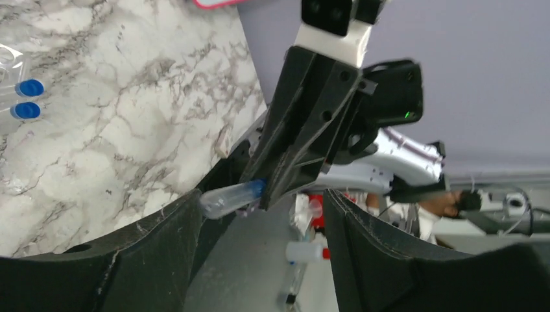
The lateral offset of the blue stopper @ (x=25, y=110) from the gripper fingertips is 0.187 m to the left.
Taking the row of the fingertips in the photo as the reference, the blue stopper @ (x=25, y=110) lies above it.
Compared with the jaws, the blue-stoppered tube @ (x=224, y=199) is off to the left.
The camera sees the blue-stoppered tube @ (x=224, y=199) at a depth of 0.136 m.
